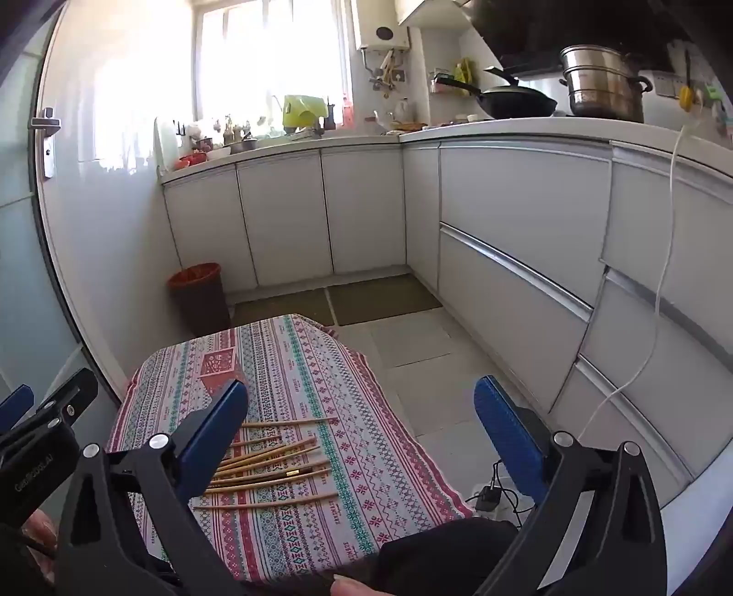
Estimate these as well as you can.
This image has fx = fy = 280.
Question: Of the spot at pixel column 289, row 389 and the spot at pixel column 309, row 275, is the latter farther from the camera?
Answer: yes

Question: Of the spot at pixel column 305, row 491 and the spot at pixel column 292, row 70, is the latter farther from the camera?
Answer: yes

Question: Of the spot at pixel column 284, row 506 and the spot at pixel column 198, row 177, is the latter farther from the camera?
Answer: yes

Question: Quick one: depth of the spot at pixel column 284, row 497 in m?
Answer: Maybe 0.339 m.

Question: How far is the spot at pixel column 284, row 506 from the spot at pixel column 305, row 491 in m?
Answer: roughly 0.042 m

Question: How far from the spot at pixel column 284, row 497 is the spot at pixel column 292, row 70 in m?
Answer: approx 2.200 m

